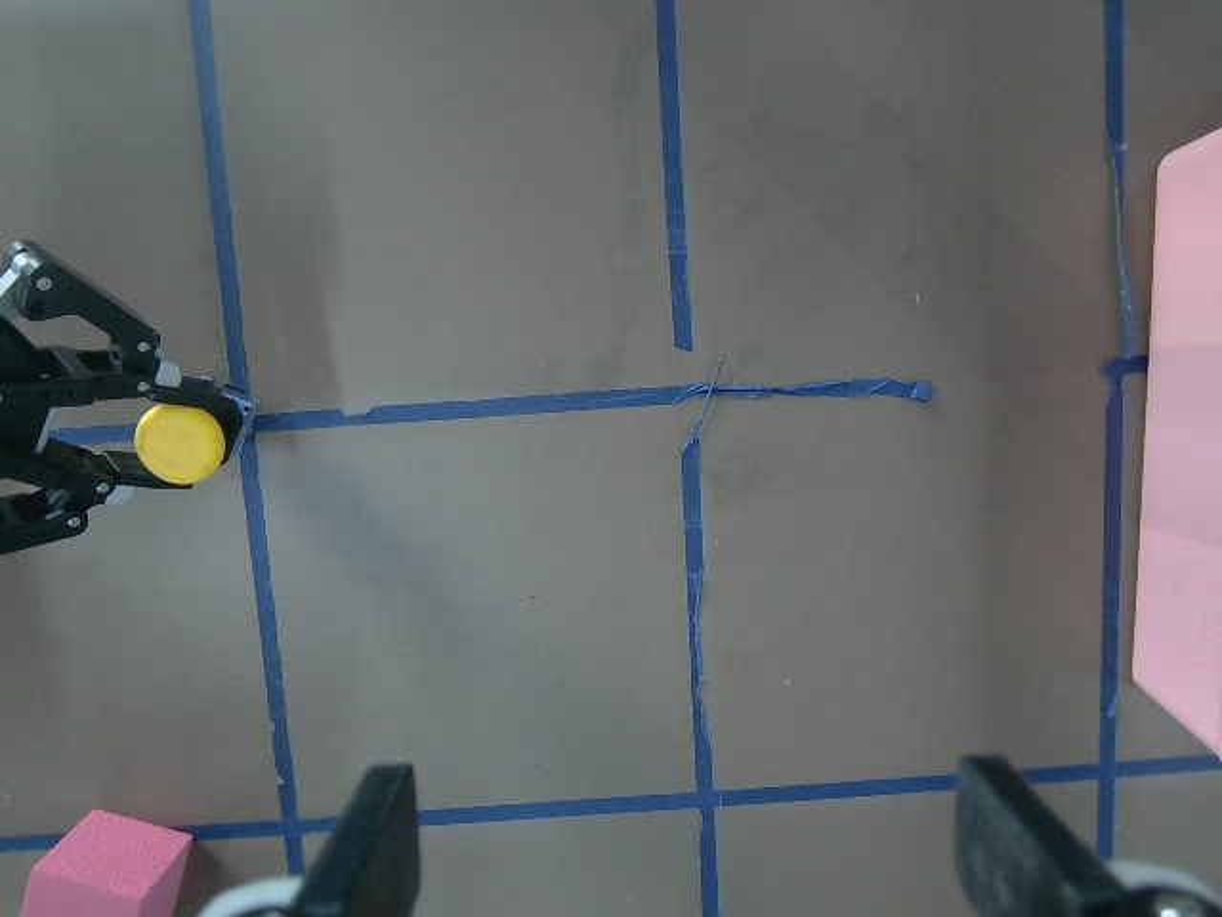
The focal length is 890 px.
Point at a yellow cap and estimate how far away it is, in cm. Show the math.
Location: (180, 440)
Endpoints: (179, 405), (179, 484)
Apparent span = 484 - 405 = 79 px
Actual span ~ 3.7 cm
Distance from the camera = focal length * actual span / apparent span = 890 * 3.7 / 79 = 41.7 cm
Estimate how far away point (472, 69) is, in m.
0.457
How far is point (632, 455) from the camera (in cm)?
48.6
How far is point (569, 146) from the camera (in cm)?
46.3
